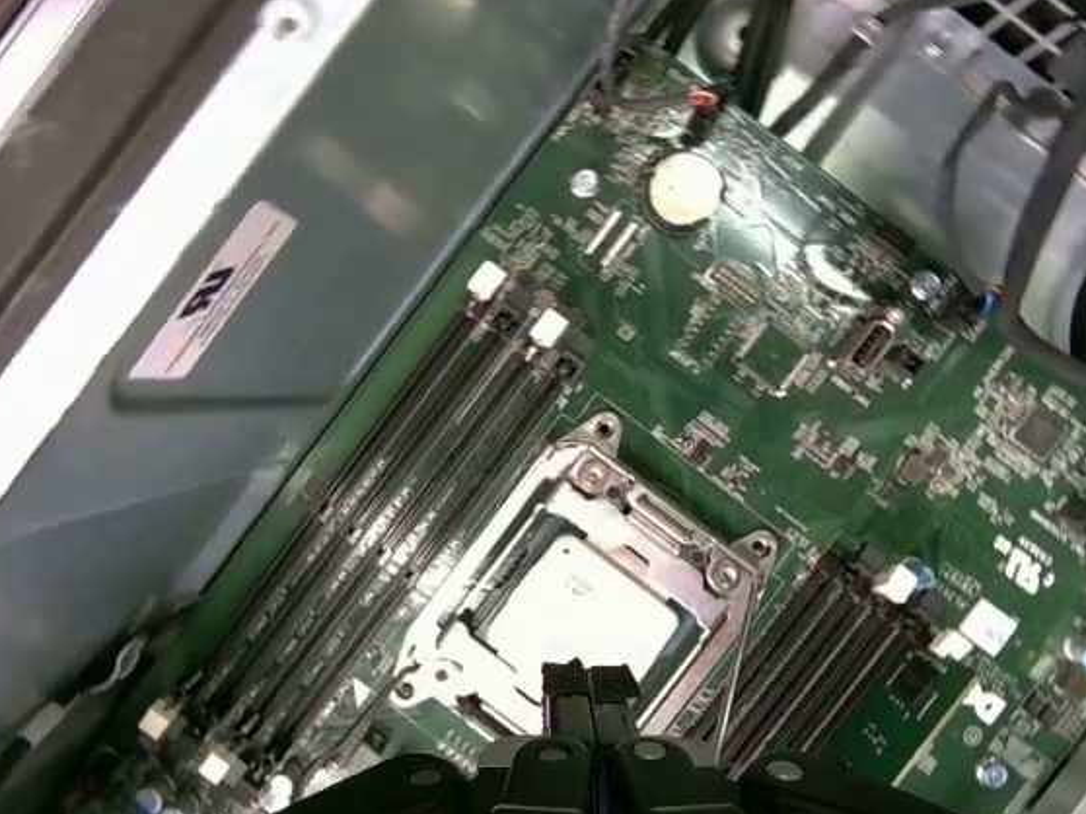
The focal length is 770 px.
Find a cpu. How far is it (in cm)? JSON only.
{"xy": [569, 604], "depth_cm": 21.2}
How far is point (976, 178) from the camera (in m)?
0.232
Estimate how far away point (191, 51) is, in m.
0.071
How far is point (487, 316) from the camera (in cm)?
21.3
